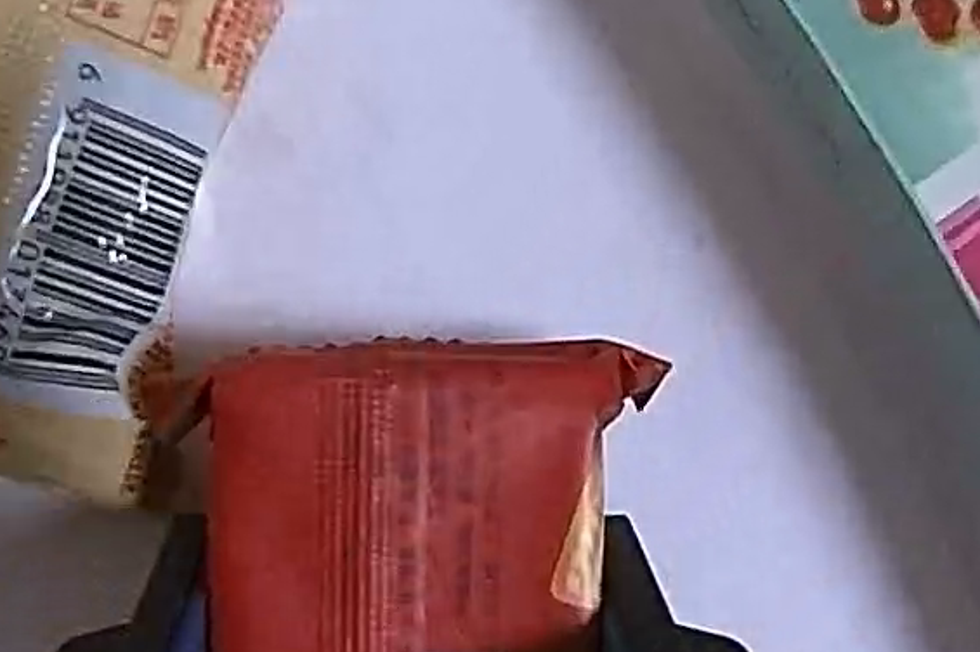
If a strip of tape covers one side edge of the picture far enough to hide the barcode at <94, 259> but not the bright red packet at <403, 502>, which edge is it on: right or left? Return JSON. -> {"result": "left"}
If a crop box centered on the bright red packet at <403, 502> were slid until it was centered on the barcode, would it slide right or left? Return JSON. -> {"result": "left"}
